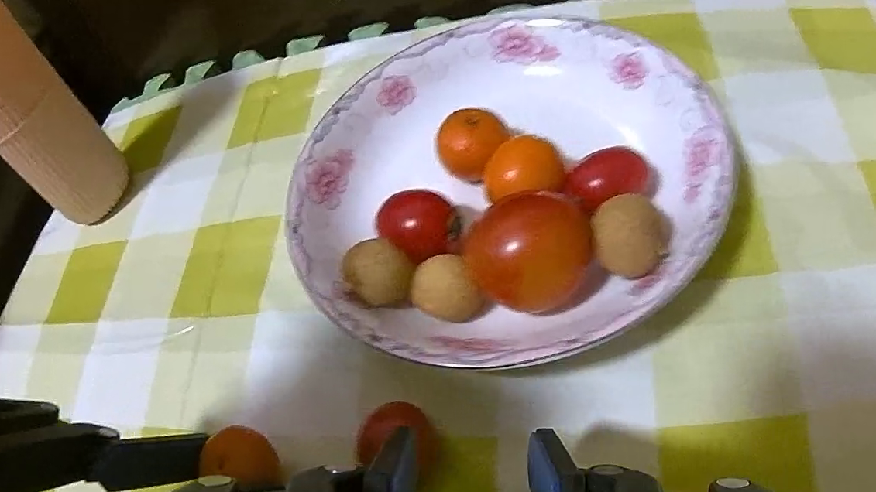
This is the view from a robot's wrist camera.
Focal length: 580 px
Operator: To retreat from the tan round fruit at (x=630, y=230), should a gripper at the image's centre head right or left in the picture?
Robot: left
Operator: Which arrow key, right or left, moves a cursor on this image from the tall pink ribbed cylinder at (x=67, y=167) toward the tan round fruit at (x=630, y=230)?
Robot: right
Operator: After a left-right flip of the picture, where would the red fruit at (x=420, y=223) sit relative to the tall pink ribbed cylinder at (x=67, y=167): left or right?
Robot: left
